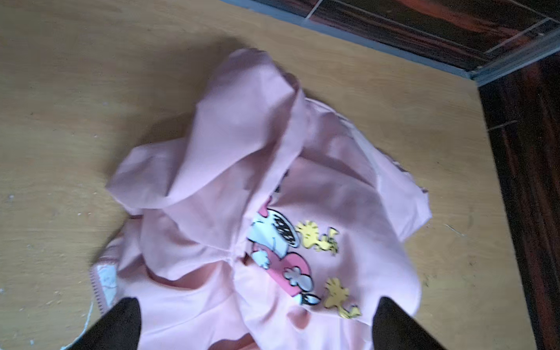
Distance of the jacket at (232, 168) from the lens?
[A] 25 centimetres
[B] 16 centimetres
A

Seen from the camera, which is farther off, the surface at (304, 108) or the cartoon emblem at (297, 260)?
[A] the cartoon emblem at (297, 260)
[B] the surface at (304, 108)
B

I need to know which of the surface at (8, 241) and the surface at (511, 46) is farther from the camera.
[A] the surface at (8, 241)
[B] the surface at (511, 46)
B

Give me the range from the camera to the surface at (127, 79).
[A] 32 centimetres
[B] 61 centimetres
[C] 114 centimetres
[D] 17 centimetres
A

